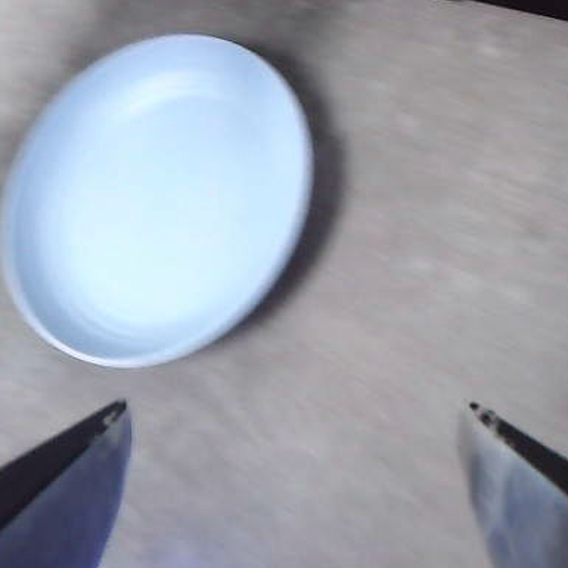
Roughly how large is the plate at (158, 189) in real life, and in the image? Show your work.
Actual size ≈ 19.7 cm
Opposite edges: (78, 356), (233, 45)
Size in pixels = sqrt((233 - 78)^2 + (356 - 45)^2) = 347 px
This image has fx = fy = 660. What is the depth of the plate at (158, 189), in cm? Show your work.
Distance from the camera = focal length * actual size / size in pixels = 660 * 19.7 / 347 = 37.5 cm
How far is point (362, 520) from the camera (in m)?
0.307
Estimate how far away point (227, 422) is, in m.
0.346
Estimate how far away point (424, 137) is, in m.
0.351
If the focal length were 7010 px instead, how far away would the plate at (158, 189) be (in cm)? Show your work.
Distance from the camera = focal length * actual size / size in pixels = 7010 * 19.7 / 347 = 398.0 cm
